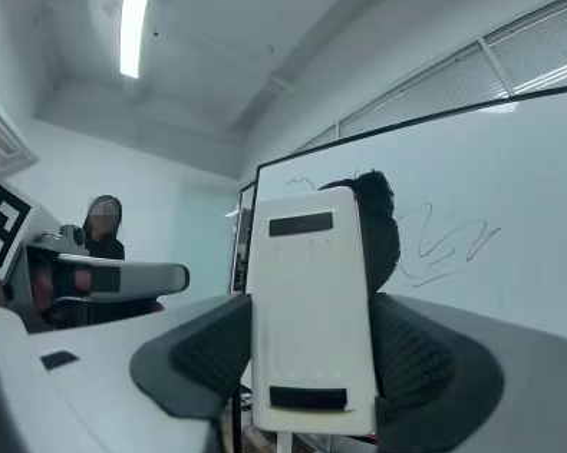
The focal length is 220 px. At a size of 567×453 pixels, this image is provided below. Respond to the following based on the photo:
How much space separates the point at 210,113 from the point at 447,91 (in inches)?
119.62

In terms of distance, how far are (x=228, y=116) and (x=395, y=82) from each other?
2537 millimetres

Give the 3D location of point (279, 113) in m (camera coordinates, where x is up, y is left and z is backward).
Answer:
(1.362, 0.076, -2.420)

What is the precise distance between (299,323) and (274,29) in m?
2.426

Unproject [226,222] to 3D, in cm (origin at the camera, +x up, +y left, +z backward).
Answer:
(4.1, 80.4, -304.1)

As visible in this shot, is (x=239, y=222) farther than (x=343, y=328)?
Yes

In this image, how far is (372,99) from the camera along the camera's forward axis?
3.993ft

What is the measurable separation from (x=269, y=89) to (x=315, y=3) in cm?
111.2

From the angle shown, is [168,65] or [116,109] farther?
[116,109]

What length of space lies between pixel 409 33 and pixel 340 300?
176.4cm

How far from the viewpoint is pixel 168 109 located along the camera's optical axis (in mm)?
2693

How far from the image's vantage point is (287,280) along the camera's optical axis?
0.096 metres

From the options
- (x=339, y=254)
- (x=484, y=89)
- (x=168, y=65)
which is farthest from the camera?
(x=168, y=65)

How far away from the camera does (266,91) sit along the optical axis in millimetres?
2410

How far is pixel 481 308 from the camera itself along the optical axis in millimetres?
353

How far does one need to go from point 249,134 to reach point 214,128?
541mm

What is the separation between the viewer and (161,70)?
6.988 feet

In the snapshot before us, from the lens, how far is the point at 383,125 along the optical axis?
1.160m

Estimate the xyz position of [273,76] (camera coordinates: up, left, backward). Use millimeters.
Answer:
(1579, 143, -1978)

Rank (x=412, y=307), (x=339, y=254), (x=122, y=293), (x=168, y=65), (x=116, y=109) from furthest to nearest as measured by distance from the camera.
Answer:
(x=116, y=109)
(x=168, y=65)
(x=122, y=293)
(x=339, y=254)
(x=412, y=307)

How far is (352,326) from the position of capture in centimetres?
8.1

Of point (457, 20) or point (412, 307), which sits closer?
point (412, 307)

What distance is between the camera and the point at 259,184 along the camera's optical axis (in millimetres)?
905
